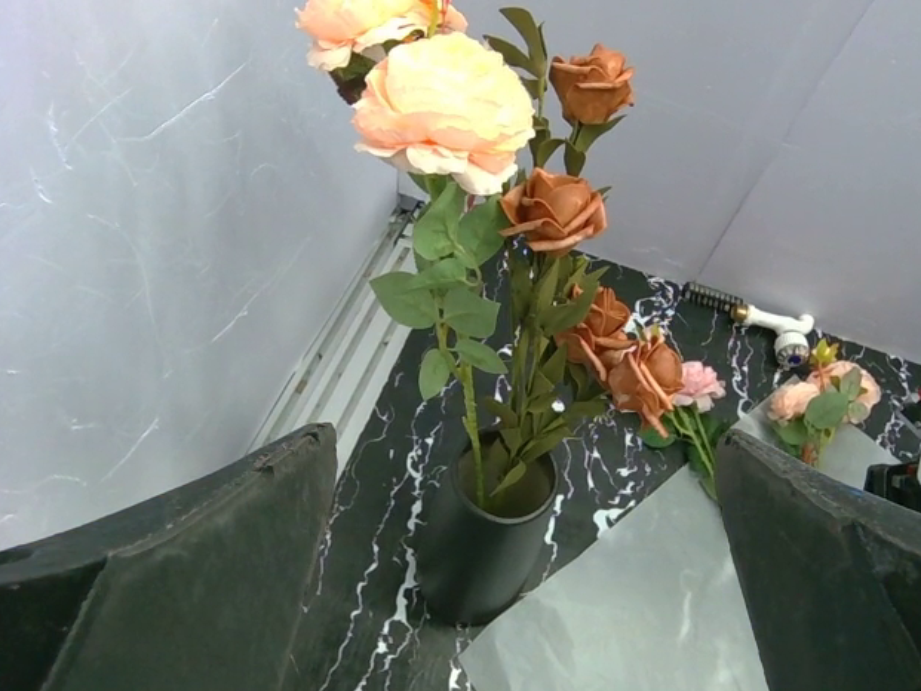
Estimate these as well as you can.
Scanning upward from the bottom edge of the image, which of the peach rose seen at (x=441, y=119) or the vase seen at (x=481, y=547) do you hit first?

the vase

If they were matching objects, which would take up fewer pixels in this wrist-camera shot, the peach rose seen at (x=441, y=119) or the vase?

the vase

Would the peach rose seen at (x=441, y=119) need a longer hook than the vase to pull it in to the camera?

no

